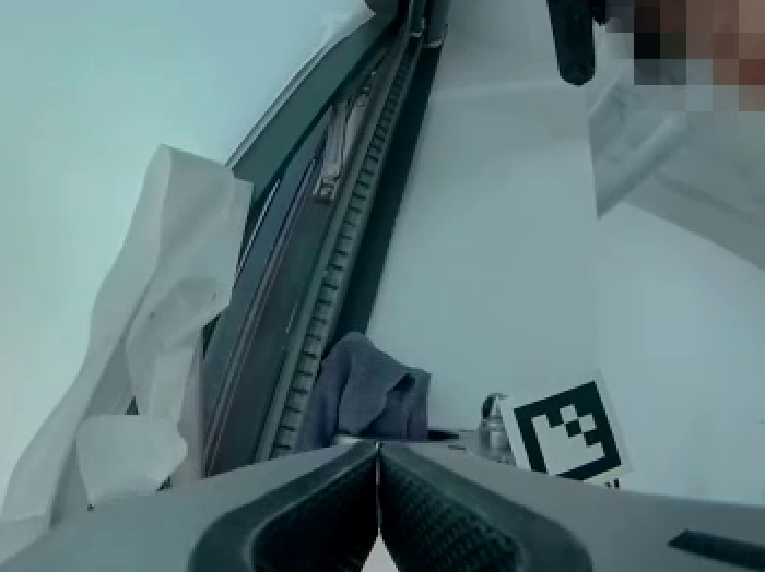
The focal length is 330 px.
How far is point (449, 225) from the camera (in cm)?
36.5
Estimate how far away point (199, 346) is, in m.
0.258
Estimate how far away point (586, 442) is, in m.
0.151
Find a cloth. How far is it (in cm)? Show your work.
Position in the image: (370, 385)
Edge pixels: (312, 387), (427, 423)
Size in pixels = √((427 − 312)² + (423 − 387)²) = 121 px
Actual size ≈ 9.6 cm
Depth = focal length × actual size ÷ size in pixels = 330 × 9.6 ÷ 121 = 26.2 cm
